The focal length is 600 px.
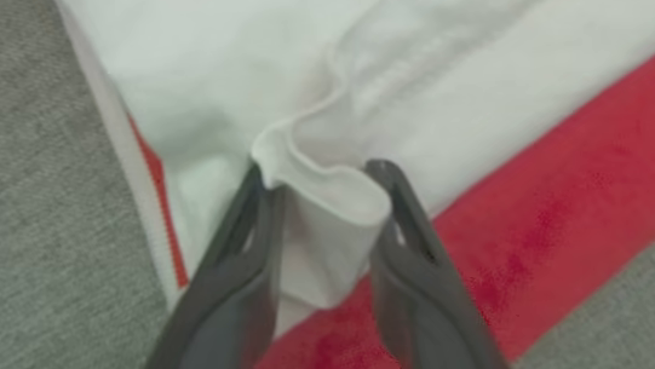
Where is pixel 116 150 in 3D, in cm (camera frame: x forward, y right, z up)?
(11.6, -4.2, 0.7)

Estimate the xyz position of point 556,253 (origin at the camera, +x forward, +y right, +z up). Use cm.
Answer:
(11.7, 4.4, -1.3)

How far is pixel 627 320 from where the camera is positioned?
124 mm

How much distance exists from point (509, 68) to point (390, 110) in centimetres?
2.4

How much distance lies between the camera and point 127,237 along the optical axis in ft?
0.38

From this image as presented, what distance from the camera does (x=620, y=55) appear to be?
11.2 centimetres

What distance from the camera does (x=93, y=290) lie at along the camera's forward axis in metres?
0.12

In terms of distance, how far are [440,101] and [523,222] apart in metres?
0.03

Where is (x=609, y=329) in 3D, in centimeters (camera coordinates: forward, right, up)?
(12.3, 5.7, -2.9)

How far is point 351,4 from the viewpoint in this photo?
0.10 m

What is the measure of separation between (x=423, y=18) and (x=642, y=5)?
0.04 metres

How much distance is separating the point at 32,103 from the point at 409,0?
7.7 cm

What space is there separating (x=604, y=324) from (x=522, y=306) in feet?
0.07

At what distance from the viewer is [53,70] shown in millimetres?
116

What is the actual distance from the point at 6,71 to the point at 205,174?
0.05 metres

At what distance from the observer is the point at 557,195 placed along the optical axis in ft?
0.38

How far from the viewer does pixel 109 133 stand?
0.12 metres

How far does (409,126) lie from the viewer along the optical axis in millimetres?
107
